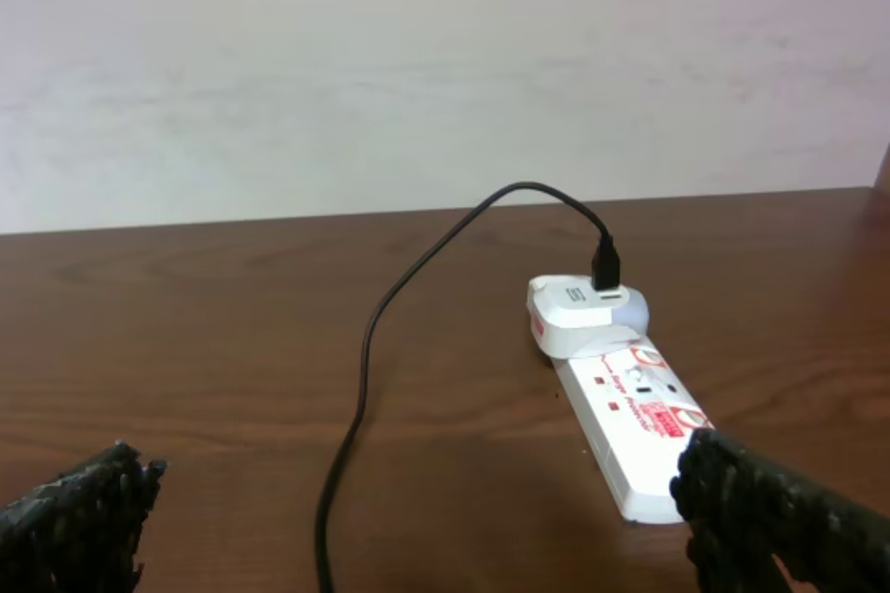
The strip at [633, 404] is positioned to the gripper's right.
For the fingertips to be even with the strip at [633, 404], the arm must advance 6.9 in.
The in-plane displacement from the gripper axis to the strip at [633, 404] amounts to 5.2 in right and 4.3 in down.
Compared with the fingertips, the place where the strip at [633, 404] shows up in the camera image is higher.
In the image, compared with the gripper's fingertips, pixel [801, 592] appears lower.
